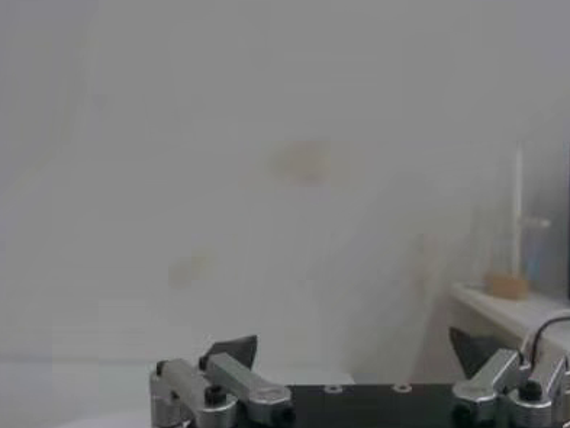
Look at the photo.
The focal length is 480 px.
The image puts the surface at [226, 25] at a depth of 0.694 metres.
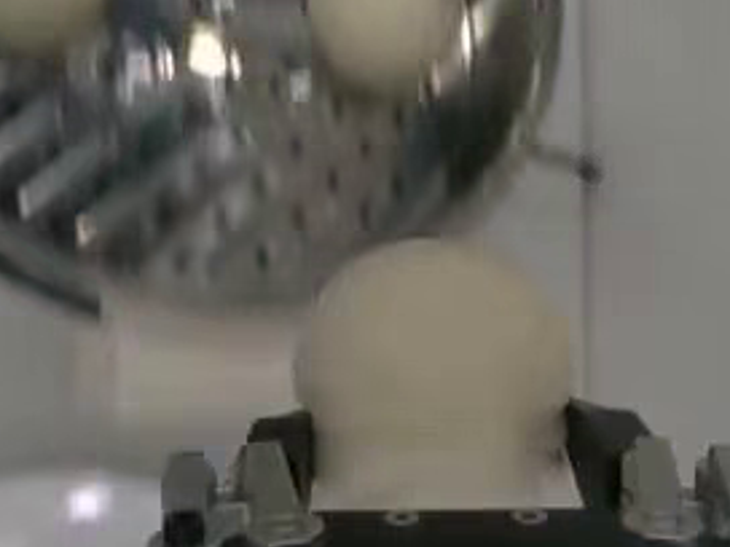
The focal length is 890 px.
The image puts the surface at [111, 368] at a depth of 0.311 metres.
